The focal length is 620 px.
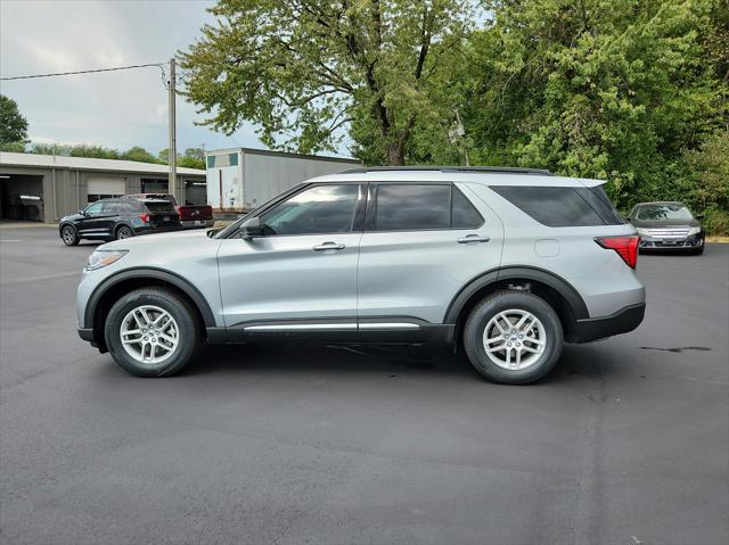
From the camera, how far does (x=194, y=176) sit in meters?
47.5

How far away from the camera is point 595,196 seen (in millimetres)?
5246

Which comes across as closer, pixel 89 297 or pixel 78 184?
pixel 89 297

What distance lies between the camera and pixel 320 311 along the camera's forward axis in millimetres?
5094

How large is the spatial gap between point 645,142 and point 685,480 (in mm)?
24949

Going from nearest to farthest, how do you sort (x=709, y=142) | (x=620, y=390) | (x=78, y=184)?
(x=620, y=390)
(x=709, y=142)
(x=78, y=184)

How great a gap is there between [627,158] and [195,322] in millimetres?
23398

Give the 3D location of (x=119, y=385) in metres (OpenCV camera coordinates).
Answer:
(-2.04, 0.94, 5.13)

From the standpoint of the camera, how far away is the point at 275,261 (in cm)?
514

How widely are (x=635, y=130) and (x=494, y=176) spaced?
22.4 m

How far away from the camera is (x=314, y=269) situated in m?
5.09

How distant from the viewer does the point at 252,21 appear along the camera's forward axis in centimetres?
2469

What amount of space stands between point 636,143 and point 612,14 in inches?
209

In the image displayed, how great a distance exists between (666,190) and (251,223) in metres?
24.9

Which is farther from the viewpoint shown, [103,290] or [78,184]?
[78,184]

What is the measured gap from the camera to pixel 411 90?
21.3m

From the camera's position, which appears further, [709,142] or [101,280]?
[709,142]

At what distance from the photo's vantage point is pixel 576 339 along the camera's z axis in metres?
5.05

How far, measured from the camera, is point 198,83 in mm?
25672

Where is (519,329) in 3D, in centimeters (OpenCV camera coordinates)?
(128, 47, 506)

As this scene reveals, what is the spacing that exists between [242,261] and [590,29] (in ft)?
69.2

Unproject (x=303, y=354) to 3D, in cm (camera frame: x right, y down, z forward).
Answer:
(-60, 81, 607)

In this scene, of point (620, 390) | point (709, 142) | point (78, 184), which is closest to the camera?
point (620, 390)
